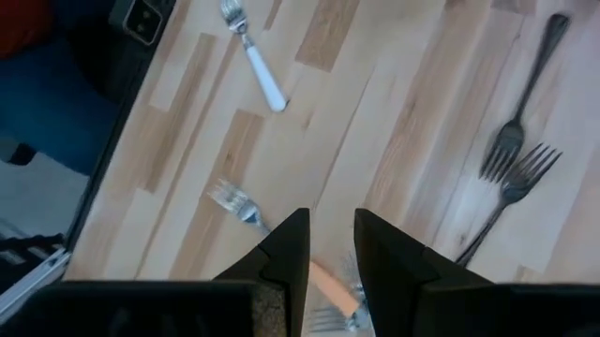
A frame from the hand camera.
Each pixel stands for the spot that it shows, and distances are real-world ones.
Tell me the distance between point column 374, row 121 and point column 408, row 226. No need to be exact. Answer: That's roughly 4 inches.
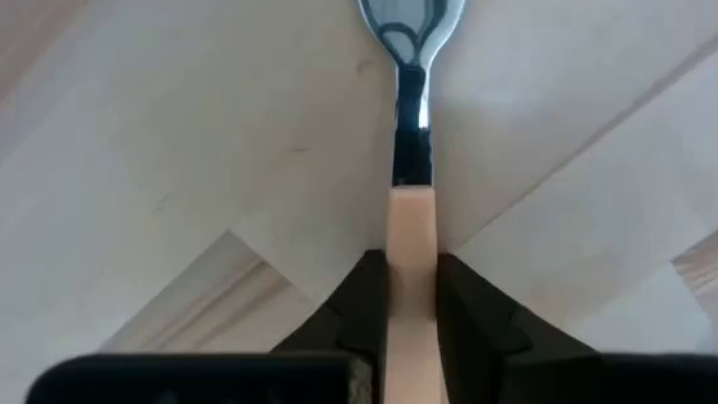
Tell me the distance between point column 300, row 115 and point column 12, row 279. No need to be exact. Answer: That's roughly 3 inches.
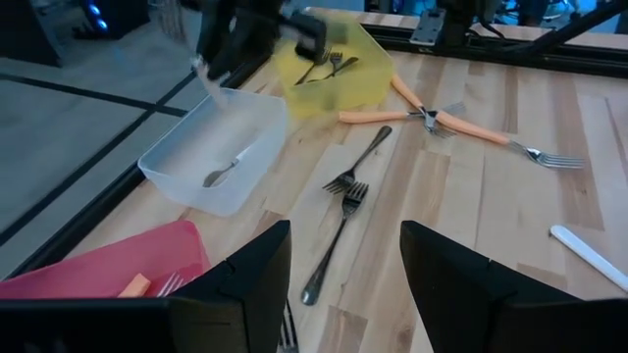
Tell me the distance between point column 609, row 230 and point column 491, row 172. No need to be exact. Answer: That's roughly 5 inches.
